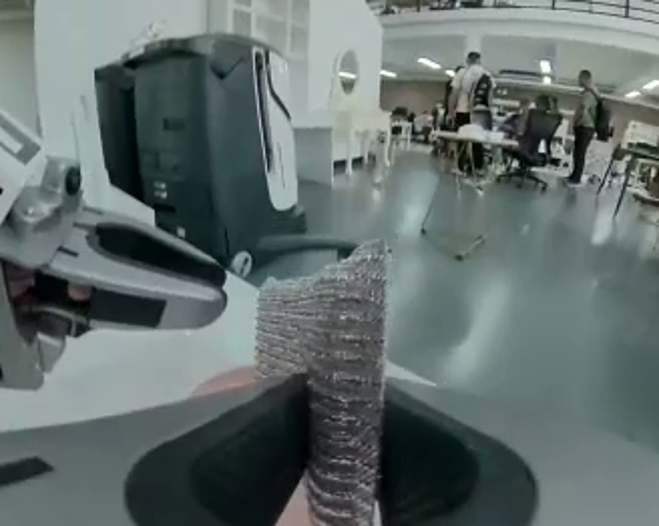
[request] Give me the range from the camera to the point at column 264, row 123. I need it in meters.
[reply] 1.221 m
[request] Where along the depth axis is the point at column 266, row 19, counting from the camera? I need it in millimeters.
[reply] 2021 mm
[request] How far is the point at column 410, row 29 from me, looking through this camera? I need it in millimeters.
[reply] 4547 mm
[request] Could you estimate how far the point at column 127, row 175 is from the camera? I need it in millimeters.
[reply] 1408 mm
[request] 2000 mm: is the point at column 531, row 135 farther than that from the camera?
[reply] yes
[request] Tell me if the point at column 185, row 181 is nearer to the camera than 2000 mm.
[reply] yes
